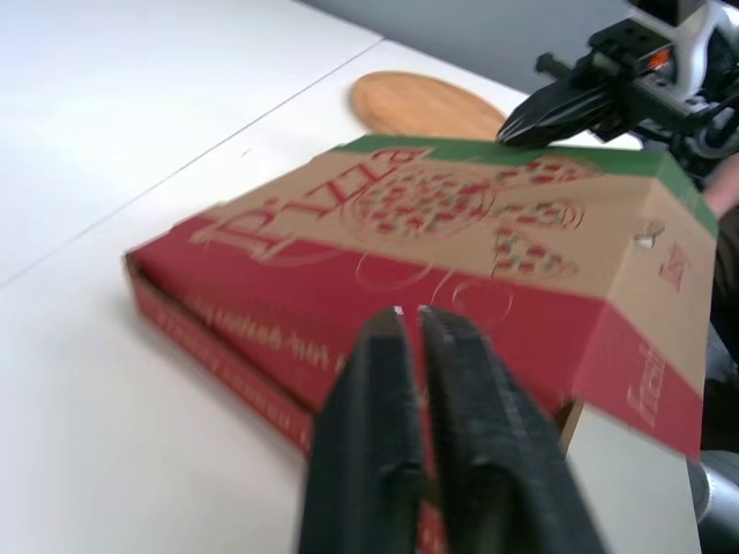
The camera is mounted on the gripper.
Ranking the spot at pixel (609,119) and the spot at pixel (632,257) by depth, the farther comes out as the spot at pixel (609,119).
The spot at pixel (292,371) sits 18.3 centimetres from the camera.
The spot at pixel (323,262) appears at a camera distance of 19.3 centimetres.
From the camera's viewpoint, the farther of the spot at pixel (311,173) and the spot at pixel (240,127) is the spot at pixel (240,127).
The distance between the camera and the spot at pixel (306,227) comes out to 22.5 centimetres.
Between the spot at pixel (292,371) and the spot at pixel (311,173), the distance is 15.0 centimetres.
